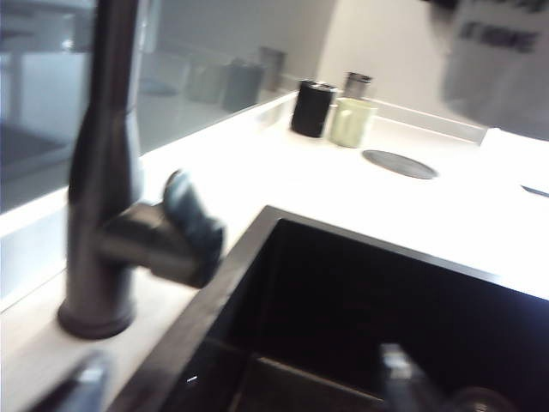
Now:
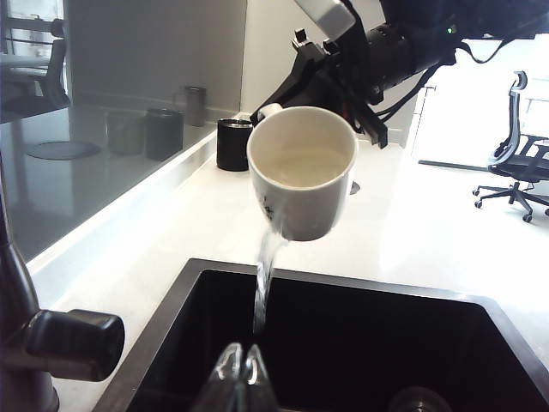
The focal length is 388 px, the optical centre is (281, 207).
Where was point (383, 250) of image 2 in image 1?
[468, 239]
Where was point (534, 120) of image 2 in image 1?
out of view
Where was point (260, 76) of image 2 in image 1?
[339, 50]
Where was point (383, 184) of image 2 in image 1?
[461, 178]
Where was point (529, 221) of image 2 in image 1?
out of view
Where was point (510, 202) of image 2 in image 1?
out of view
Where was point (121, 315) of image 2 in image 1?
hidden
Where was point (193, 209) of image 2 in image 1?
[264, 164]
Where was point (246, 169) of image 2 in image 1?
[319, 136]
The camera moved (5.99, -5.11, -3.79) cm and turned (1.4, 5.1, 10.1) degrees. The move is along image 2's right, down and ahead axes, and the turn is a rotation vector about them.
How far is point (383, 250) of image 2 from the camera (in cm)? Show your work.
Same point in image 1: (468, 239)
Lens distortion: small
Corrected for the turn = (468, 239) rotated by (-1.4, -5.1, -10.1) degrees = (431, 218)
Disparity in x = 431 − 383 = 48 px
Pixels from centre = 431 − 281 = 150 px
Depth = (focal length × move right − pixels from centre × move ahead) ÷ disparity = (388 × 5.99 − 150 × (-3.79)) ÷ 48 = (2324.12 − (-568.5)) ÷ 48 = 2892.62 ÷ 48 = 60.3 cm
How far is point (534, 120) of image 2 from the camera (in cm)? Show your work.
Same point in image 1: out of view, so can't triangulate
Depth by eye ≈ 348.4 cm
